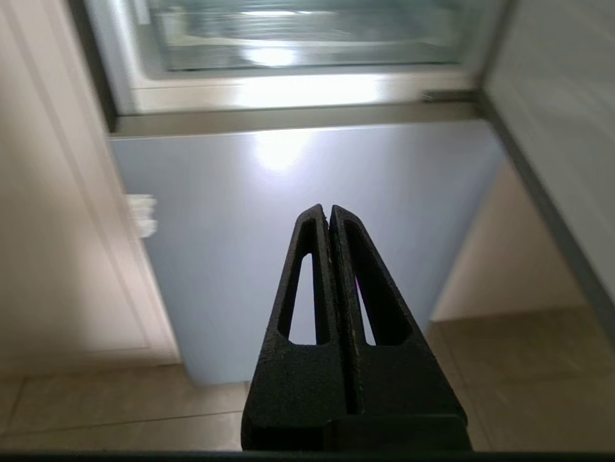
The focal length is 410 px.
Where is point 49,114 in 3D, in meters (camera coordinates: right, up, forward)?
(-0.393, 0.177, 0.617)

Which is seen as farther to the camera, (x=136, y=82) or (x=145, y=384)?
(x=145, y=384)

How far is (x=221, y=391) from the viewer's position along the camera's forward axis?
1.108 meters

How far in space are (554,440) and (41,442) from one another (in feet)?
4.222

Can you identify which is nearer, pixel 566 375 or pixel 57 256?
pixel 57 256

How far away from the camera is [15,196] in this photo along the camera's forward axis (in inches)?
27.77

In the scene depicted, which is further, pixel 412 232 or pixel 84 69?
pixel 412 232

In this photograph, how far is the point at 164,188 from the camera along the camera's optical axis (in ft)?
2.100

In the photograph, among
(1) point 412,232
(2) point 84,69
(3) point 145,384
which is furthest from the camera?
(3) point 145,384

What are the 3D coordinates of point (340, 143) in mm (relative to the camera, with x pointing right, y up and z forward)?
(49, 134, 639)

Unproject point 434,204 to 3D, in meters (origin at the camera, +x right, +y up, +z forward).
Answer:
(0.229, 0.048, 0.765)

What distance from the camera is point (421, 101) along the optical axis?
2.203 ft

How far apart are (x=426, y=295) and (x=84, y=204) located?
741 mm

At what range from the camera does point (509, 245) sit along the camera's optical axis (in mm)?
1039

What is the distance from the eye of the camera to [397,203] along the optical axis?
2.449ft

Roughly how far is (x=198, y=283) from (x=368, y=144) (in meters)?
0.421

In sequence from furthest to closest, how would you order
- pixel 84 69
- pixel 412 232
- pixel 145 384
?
pixel 145 384 > pixel 412 232 > pixel 84 69

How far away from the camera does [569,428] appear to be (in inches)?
42.72

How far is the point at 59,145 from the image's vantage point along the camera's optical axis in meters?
0.655

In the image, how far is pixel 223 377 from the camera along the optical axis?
1089 mm

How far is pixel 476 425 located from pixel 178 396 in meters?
0.784

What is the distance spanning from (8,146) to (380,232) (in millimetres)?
643

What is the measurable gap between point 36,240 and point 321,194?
0.555 meters
